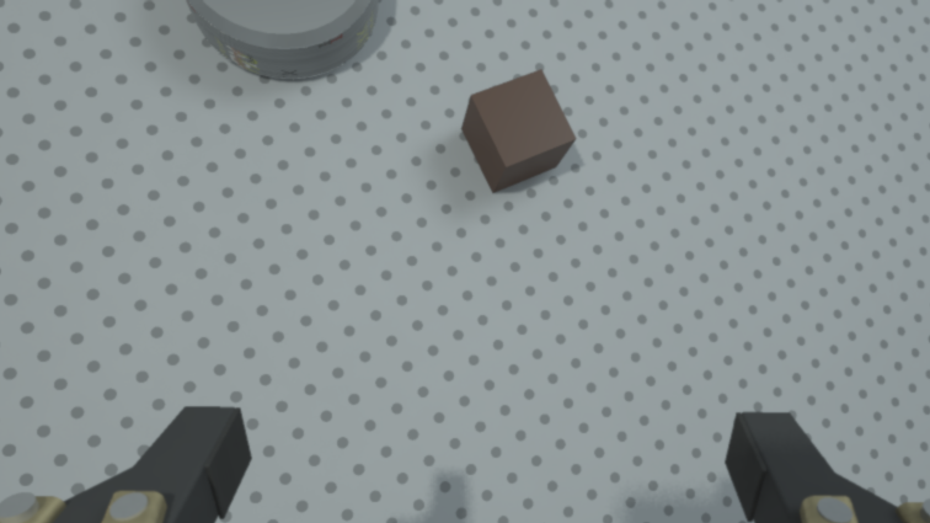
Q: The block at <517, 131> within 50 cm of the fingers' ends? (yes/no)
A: yes
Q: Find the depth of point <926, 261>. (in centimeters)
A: 37.0
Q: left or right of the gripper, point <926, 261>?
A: right
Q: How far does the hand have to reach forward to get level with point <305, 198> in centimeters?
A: 19.8
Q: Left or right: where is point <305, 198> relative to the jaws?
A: left
